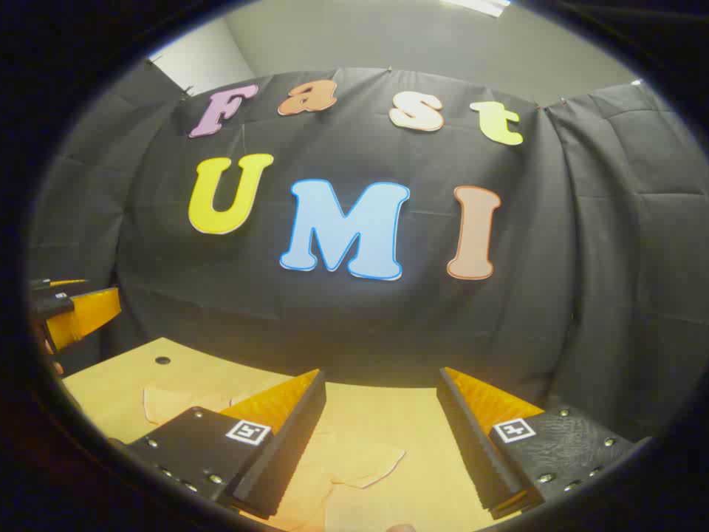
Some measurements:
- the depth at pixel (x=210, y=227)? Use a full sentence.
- The camera is separated from pixel (x=210, y=227) by 68.2cm.
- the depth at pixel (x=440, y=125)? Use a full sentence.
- The camera is separated from pixel (x=440, y=125) by 67.8cm.
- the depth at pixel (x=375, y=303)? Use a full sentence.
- The camera is separated from pixel (x=375, y=303) by 64.4cm.
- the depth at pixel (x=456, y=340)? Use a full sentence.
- The camera is separated from pixel (x=456, y=340) by 62.1cm.
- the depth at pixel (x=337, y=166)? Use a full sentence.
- The camera is separated from pixel (x=337, y=166) by 68.3cm.
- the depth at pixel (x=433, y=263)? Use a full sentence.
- The camera is separated from pixel (x=433, y=263) by 63.6cm.
